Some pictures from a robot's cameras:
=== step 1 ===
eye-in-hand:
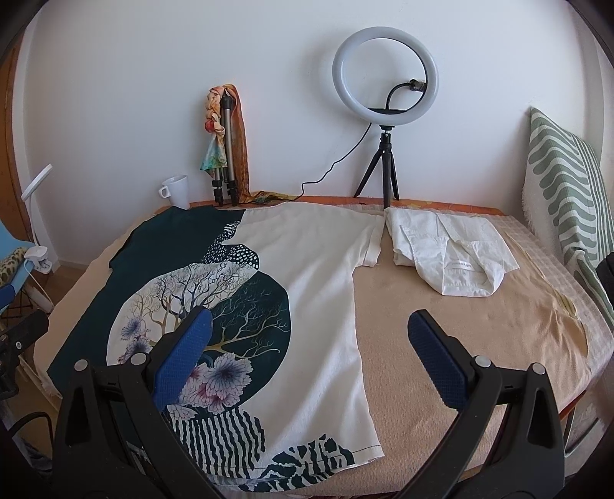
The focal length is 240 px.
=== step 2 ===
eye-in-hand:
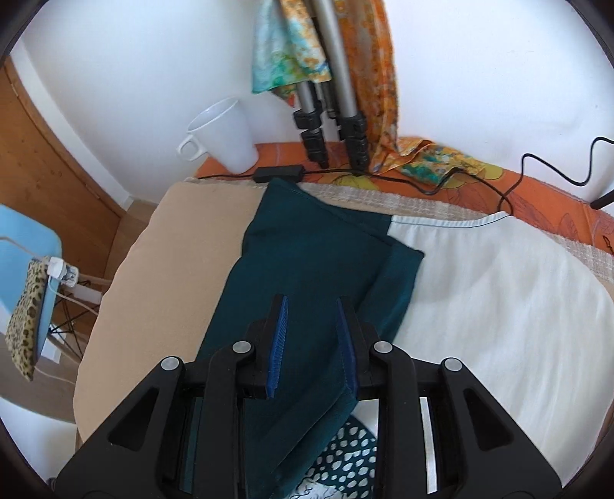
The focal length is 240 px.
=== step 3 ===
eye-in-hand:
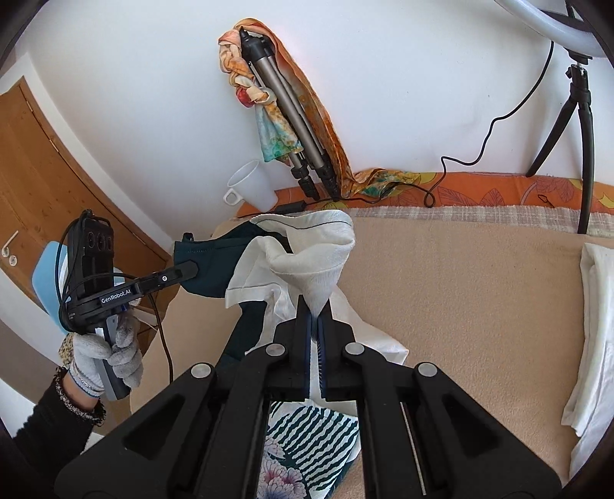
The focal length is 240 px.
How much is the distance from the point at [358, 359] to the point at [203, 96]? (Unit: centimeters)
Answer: roughly 51.3 centimeters
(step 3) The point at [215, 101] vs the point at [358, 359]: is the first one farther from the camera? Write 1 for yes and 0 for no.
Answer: 1
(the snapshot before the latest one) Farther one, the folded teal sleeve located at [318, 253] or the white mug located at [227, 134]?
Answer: the white mug
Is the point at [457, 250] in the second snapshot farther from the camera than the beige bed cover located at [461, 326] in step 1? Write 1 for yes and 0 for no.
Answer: 0
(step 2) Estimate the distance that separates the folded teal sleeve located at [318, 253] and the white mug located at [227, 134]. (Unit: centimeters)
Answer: roughly 19.8 centimeters
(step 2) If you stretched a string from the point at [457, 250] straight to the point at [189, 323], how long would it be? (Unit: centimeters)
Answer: roughly 25.1 centimeters
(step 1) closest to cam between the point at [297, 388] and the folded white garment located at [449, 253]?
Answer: the point at [297, 388]
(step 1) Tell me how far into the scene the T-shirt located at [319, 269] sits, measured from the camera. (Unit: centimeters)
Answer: roughly 37.0 centimeters
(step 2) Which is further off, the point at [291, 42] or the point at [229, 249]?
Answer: the point at [229, 249]
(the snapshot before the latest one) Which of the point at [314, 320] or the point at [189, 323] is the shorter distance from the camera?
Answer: the point at [314, 320]
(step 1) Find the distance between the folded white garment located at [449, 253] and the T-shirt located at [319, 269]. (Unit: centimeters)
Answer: roughly 22.9 centimeters
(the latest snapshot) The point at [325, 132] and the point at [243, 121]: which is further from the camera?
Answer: the point at [243, 121]
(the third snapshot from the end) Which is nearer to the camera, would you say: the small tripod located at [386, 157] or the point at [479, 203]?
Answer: the small tripod located at [386, 157]
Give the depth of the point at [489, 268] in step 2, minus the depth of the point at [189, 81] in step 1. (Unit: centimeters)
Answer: -35.1 centimeters
